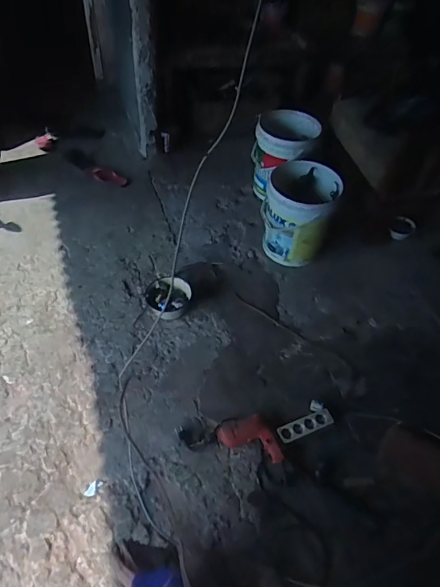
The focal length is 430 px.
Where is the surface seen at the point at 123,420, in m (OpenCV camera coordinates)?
(-0.331, 0.435, 1.468)

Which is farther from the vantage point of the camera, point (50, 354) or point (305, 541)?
point (50, 354)

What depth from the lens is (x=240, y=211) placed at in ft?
6.945

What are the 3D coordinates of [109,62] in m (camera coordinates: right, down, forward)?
(-0.662, -1.381, 2.563)

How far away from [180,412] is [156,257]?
2.397 feet

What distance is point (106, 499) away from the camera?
130.3 centimetres

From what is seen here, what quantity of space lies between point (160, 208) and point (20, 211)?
2.202 feet

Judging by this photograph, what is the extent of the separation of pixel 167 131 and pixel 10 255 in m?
1.095

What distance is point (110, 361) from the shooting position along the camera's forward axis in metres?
1.599

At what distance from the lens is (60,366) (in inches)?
62.47

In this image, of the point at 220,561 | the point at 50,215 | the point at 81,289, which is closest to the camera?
the point at 220,561

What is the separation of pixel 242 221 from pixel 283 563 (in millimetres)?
1422

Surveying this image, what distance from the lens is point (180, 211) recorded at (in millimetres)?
2090

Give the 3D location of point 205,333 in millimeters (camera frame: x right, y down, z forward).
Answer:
(-56, 156, 1679)

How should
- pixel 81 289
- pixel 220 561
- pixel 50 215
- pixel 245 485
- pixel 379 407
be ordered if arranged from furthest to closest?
1. pixel 50 215
2. pixel 81 289
3. pixel 379 407
4. pixel 245 485
5. pixel 220 561

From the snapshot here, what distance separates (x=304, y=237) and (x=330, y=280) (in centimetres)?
21.8

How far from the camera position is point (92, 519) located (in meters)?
1.264

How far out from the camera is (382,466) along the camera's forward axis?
1403 mm

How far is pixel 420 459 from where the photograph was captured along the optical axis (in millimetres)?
1388

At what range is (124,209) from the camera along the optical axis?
2103mm

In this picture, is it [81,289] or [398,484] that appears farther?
[81,289]

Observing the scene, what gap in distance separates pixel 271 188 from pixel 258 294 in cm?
43.9

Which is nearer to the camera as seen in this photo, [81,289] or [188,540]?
[188,540]
